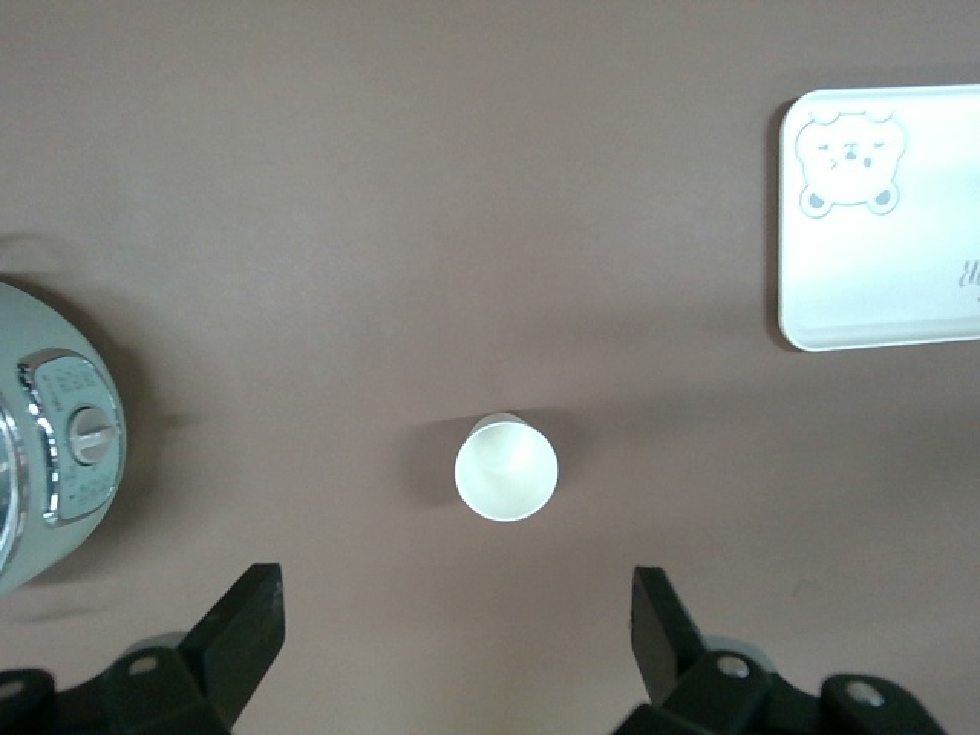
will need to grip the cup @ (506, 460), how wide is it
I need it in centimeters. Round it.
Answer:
My estimate is 8 cm.
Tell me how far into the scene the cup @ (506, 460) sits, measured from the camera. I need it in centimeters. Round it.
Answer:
I'd say 47 cm.
